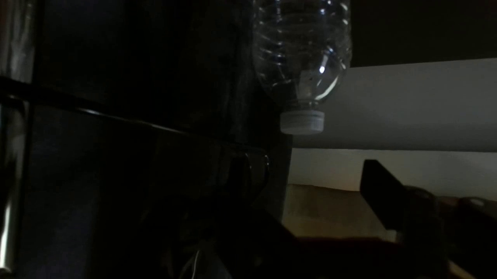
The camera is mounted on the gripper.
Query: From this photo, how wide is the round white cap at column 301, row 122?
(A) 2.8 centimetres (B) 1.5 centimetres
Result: (B) 1.5 centimetres
